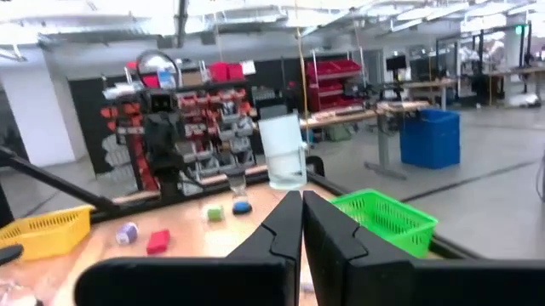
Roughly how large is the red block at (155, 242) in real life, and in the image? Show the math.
Real span ≈ 3.6 cm
Edges: (148, 244), (168, 240)
Span in pixels = √((168 - 148)² + (244 - 240)²) = 20 px
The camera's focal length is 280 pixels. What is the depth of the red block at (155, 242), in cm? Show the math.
Depth = focal length × real span / span in pixels = 280 × 3.6 / 20 = 50.4 cm
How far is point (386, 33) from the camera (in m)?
4.611
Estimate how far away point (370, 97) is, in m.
3.272
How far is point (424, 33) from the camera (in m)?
4.658
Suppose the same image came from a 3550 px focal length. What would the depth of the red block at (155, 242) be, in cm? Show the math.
Depth = focal length × real span / span in pixels = 3550 × 3.6 / 20 = 639.0 cm
